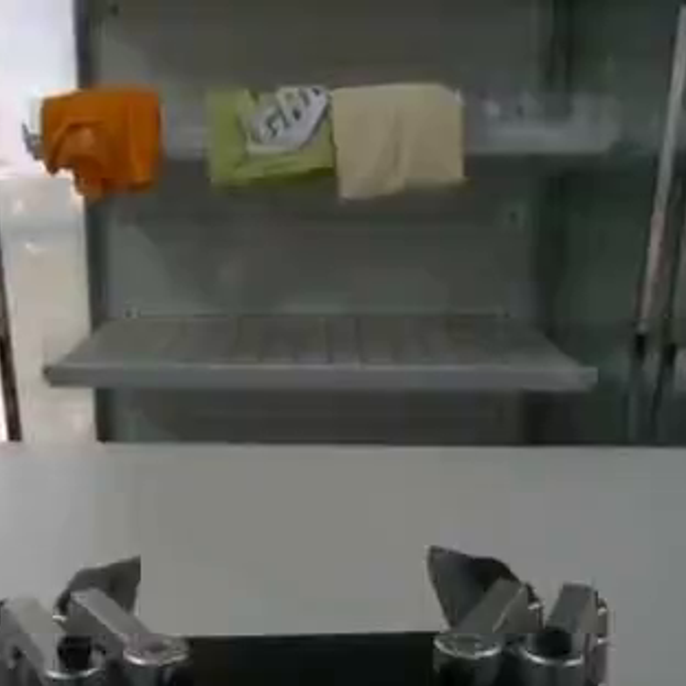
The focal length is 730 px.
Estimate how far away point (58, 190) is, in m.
1.574
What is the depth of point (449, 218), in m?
1.445
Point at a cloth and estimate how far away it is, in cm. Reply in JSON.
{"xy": [399, 122], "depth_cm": 106.3}
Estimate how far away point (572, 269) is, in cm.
135.1
